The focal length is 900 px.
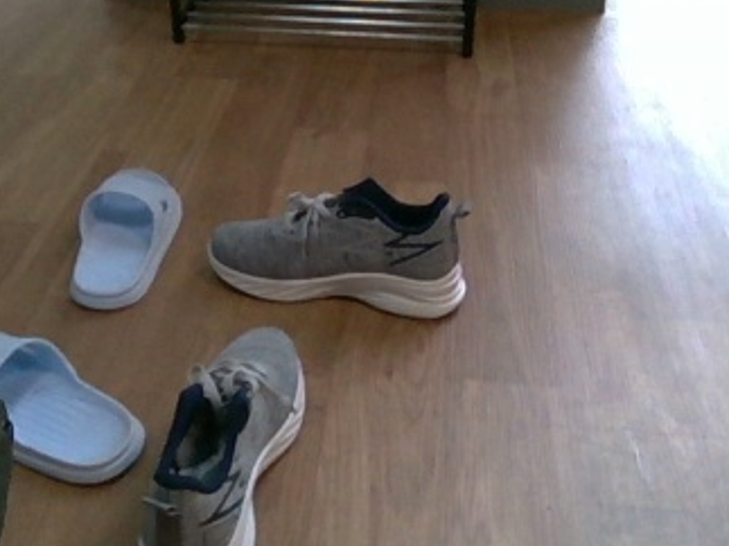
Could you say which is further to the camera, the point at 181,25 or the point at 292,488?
the point at 181,25

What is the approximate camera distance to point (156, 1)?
1.650 meters

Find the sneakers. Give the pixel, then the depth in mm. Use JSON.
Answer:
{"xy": [341, 247], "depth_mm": 882}

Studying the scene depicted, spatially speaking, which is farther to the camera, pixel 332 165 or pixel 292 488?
pixel 332 165

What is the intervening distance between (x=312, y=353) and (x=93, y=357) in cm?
20.6

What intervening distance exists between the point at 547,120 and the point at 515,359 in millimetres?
537

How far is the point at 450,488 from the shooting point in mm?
738

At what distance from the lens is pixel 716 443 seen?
31.01 inches

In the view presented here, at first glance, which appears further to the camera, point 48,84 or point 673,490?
point 48,84

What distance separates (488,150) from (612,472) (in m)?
0.563

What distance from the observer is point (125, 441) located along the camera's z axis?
731 millimetres

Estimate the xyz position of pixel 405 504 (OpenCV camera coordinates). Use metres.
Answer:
(0.031, 0.183, 0.723)

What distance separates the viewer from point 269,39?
1.514 m

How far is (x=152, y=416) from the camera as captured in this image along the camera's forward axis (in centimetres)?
78.7

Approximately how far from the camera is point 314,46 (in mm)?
1500

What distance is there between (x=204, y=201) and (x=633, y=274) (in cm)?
49.7

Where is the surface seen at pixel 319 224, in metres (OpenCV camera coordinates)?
(-0.045, -0.048, 0.885)

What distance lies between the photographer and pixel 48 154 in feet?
3.801
